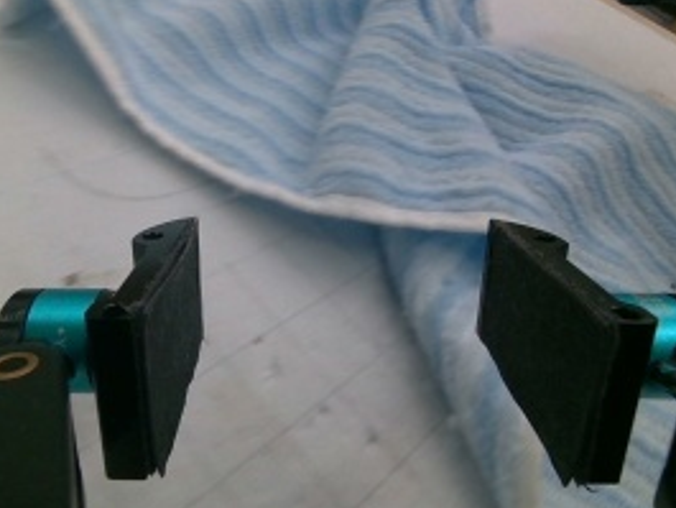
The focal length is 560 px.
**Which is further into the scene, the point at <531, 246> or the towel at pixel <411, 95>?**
the towel at pixel <411, 95>

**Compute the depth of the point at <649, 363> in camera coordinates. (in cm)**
~7.9cm

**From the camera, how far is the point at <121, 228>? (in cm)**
~16.1cm

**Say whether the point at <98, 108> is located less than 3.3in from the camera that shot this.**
no

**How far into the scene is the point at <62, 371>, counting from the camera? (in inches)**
~2.5in

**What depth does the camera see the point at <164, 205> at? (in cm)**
~17.3cm

